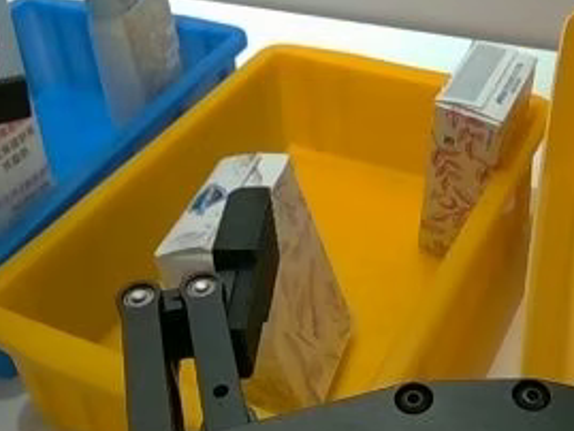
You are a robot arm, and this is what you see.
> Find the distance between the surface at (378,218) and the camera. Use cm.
47.8 centimeters or so.
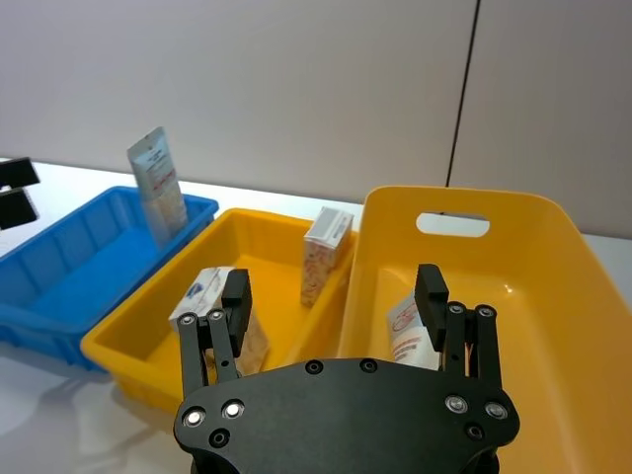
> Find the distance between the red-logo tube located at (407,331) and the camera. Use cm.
35.3 centimeters or so.
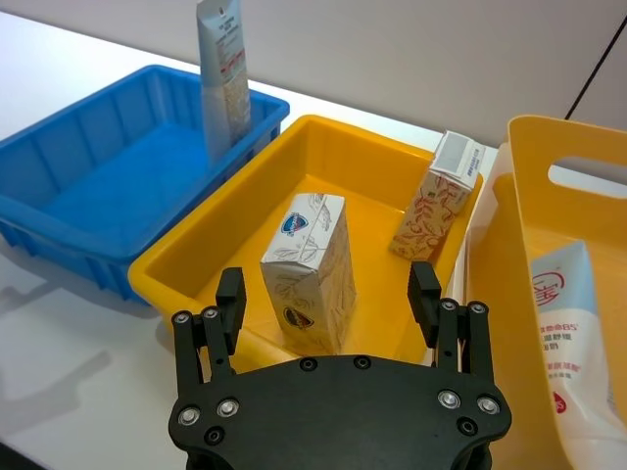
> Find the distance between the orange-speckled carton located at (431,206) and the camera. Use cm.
29.6 centimeters or so.
